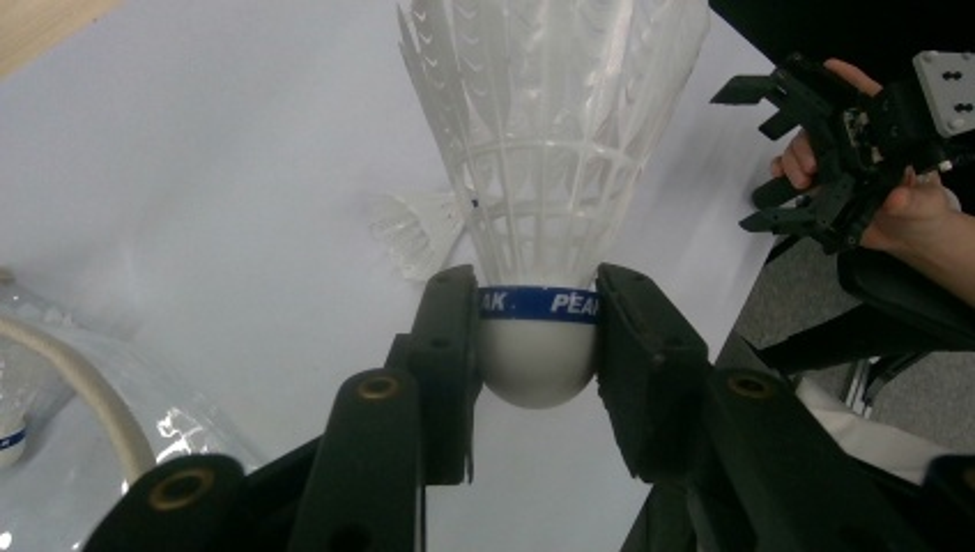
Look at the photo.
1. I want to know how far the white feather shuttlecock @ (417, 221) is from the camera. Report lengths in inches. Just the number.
14.1
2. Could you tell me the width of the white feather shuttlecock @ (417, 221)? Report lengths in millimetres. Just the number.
58
